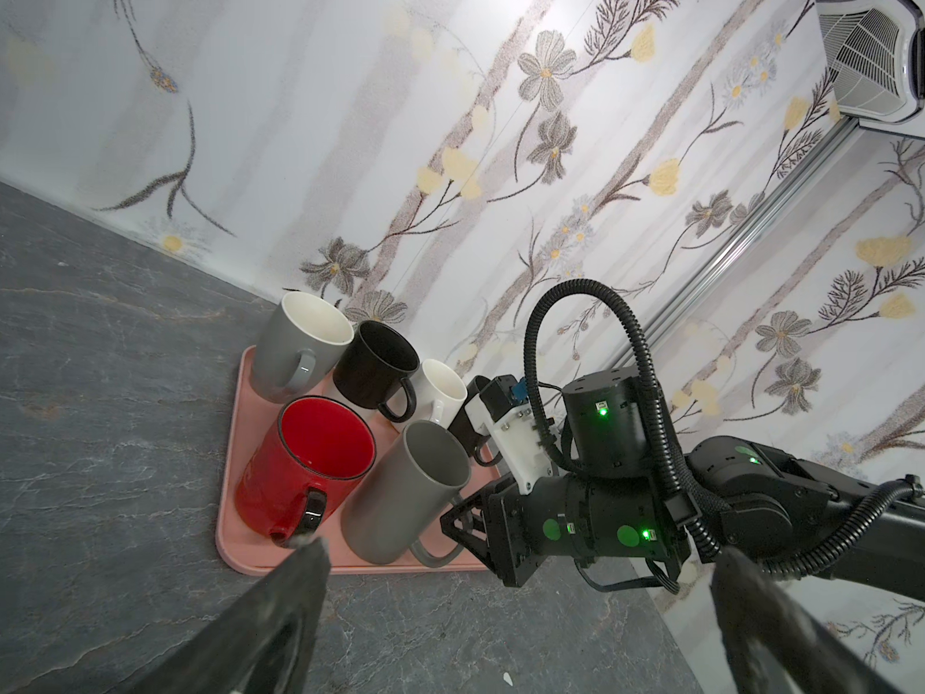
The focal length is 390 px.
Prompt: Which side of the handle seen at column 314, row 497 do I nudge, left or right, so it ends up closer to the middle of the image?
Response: left

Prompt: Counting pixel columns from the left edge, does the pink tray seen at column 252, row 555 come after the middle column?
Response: no

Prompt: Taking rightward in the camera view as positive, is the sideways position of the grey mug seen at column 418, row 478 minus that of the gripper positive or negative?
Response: negative

